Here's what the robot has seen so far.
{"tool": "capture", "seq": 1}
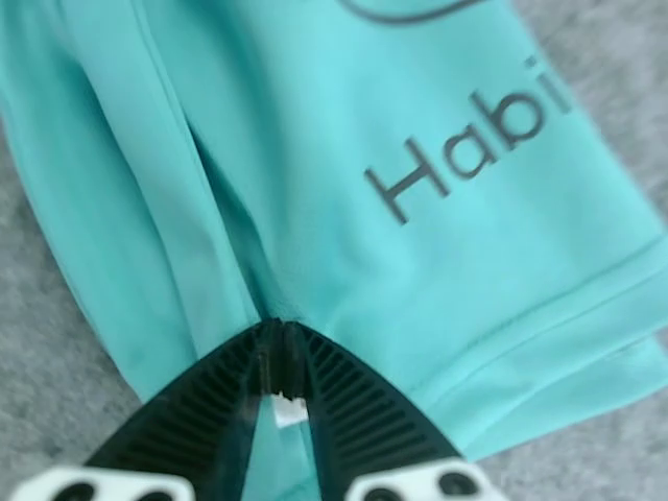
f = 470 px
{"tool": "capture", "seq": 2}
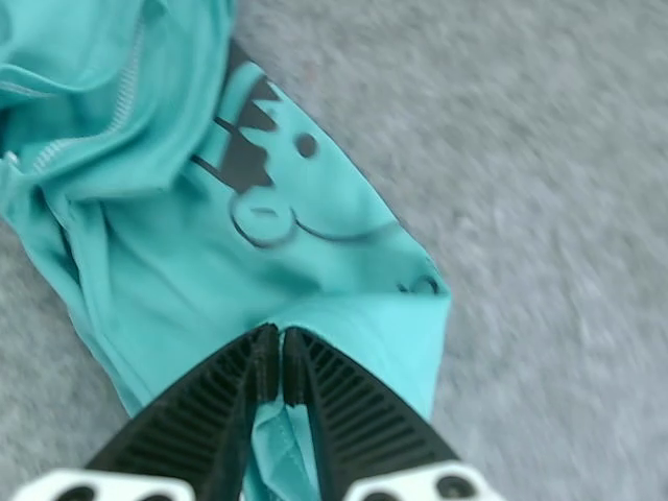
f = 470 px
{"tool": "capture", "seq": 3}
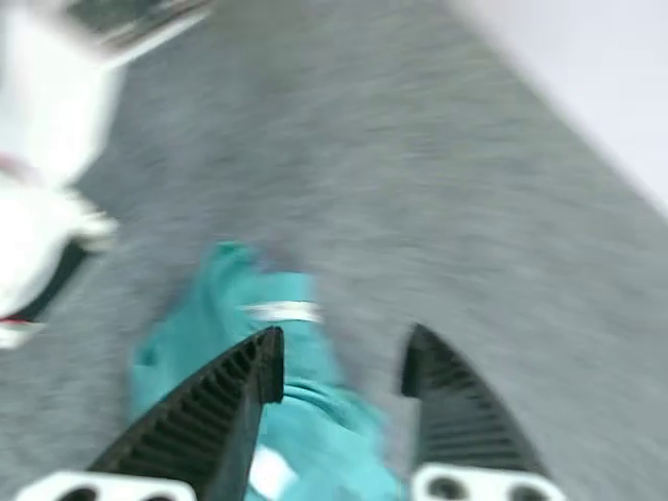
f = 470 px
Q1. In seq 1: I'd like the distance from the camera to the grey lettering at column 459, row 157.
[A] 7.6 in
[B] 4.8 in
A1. B

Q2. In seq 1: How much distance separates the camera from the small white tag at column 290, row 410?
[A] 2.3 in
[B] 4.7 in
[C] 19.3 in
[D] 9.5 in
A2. B

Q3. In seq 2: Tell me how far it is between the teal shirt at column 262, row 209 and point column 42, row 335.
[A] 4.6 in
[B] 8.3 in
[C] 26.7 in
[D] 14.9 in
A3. A

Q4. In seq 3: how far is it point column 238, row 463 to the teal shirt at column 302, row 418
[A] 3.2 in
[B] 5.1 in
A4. B

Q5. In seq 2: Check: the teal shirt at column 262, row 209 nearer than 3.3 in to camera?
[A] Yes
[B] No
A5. B

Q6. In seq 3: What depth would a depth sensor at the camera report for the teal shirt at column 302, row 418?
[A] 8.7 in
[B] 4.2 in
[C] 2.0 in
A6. A

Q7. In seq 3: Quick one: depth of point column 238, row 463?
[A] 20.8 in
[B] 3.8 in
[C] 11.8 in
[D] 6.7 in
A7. B

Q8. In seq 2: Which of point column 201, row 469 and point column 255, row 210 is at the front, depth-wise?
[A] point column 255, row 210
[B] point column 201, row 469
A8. B

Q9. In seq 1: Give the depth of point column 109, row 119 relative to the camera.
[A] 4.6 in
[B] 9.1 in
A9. A

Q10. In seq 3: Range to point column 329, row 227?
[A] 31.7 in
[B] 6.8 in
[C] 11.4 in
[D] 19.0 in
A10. C

